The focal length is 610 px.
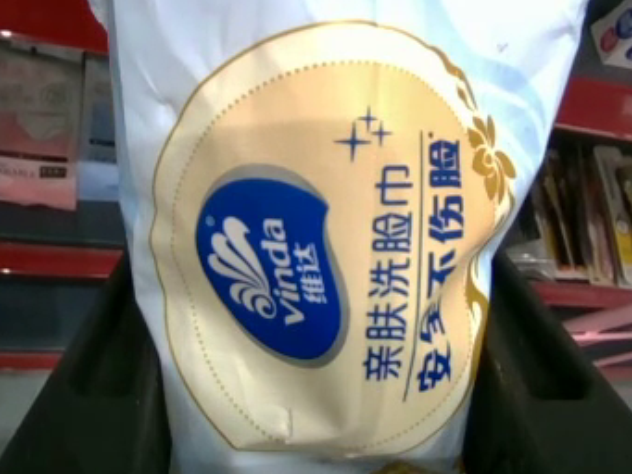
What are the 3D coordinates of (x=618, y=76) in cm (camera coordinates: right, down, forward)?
(22.1, -11.8, 46.7)

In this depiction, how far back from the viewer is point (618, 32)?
0.452 meters

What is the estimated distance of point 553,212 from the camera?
97.3cm

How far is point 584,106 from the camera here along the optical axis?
0.469 meters

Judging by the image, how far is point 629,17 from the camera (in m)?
0.446

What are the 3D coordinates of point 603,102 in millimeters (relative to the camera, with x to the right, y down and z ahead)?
(213, -100, 471)

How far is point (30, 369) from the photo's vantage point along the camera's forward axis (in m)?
0.999

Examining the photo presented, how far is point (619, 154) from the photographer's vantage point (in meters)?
1.063

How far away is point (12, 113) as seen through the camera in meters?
0.657

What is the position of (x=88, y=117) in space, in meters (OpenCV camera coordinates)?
(-0.270, -0.141, 0.690)

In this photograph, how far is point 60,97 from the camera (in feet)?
2.261

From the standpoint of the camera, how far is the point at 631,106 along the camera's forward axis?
482 mm
